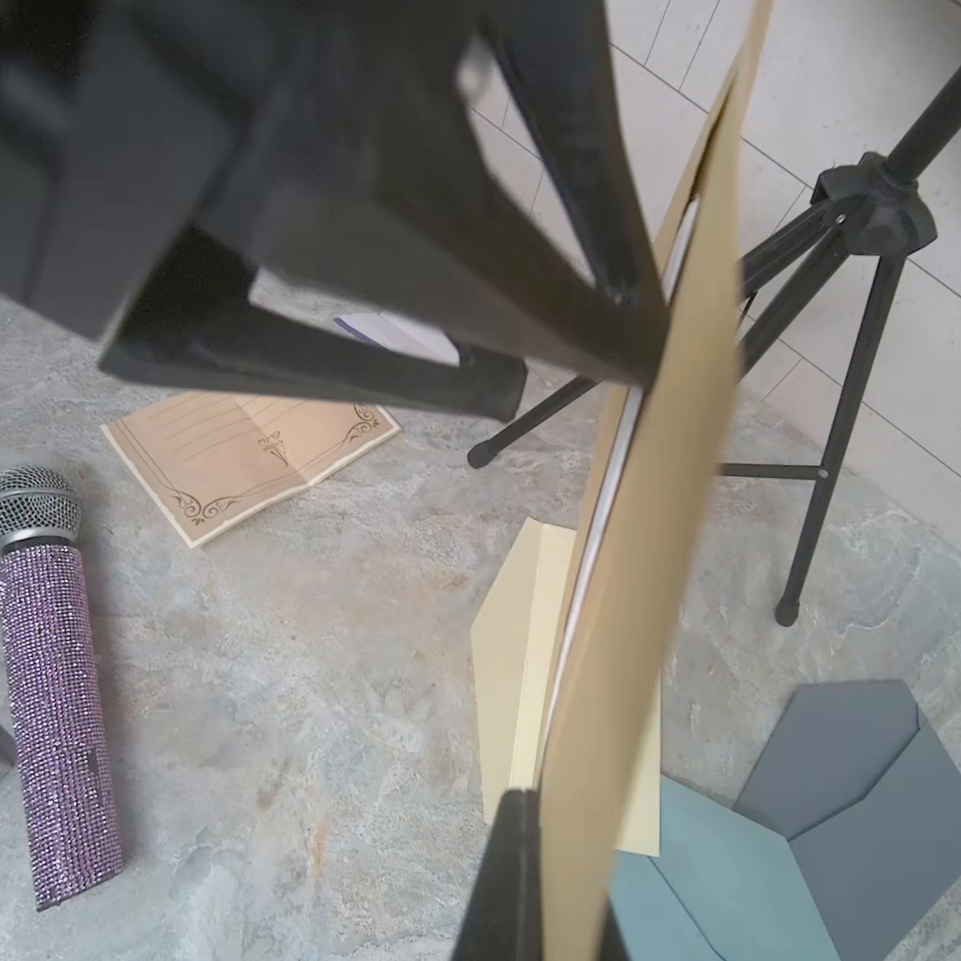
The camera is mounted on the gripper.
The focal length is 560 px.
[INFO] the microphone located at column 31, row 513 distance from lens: 34.6 centimetres
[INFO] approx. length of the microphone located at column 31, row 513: 23.3 centimetres
